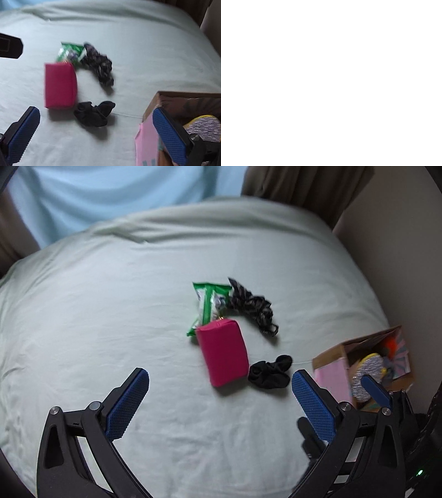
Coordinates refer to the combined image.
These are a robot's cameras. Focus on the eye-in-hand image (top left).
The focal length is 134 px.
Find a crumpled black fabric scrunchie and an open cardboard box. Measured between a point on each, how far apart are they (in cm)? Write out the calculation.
Crumpled black fabric scrunchie: pixel (94, 113), depth ≈ 23.3 cm
Open cardboard box: pixel (202, 96), depth ≈ 17.6 cm
Gap across the image ≈ 19.3 cm
Depth gap = 23.3 - 17.6 = 5.7 cm
Straight-line distance = √(gap across the image² + depth gap²) = √(19.3² + 5.7²) = 20.1 cm
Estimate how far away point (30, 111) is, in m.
0.094
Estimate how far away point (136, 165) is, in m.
0.191
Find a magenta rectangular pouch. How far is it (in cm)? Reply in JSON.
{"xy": [60, 86], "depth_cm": 25.3}
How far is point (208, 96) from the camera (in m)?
0.174
